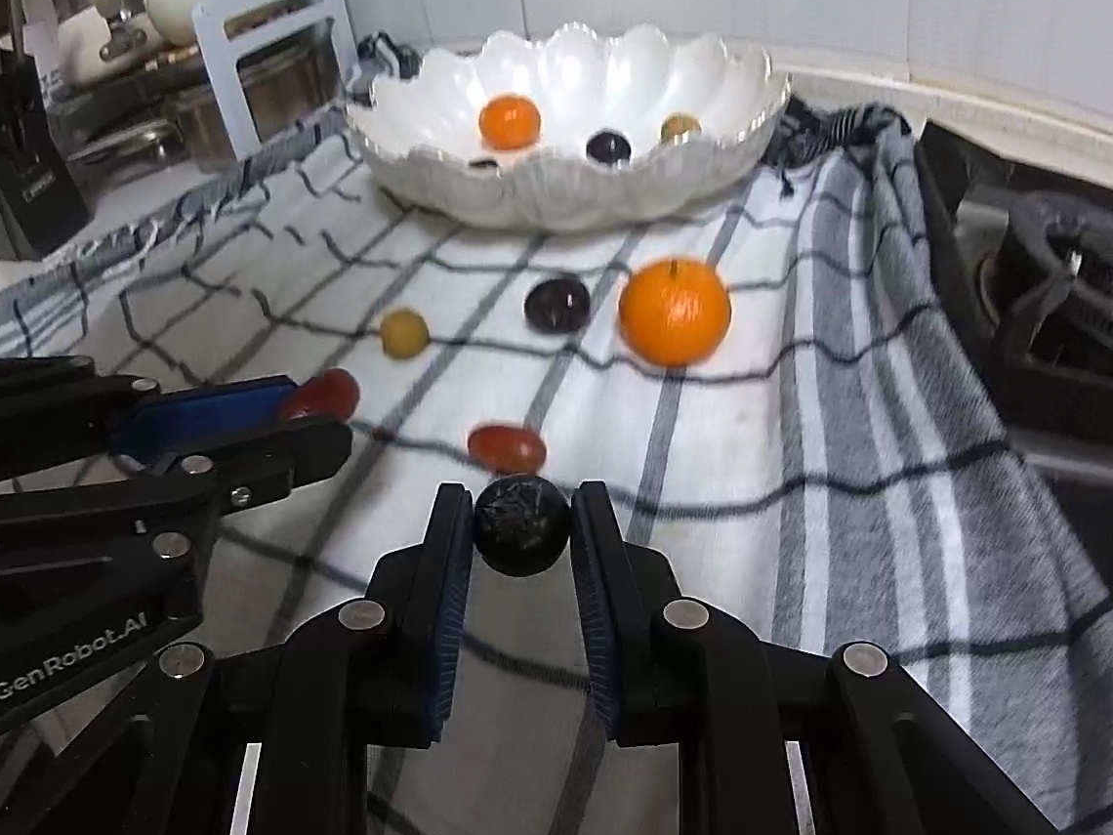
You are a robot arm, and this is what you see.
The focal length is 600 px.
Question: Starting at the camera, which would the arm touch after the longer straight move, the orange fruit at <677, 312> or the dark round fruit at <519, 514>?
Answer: The orange fruit.

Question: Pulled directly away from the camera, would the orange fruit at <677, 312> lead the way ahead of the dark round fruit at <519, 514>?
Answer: Yes.

